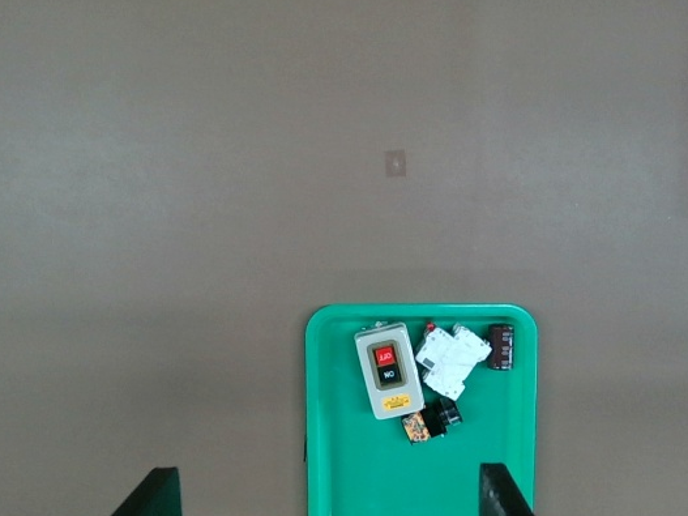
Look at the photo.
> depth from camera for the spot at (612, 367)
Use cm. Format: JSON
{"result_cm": 58.5}
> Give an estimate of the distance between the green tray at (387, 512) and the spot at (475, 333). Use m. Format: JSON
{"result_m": 0.247}
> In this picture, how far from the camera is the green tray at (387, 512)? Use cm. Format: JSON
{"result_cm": 60.2}
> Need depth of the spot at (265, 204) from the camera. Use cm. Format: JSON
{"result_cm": 59.4}
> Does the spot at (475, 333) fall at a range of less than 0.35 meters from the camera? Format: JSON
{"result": false}
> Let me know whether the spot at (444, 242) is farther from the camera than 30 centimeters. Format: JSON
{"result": true}
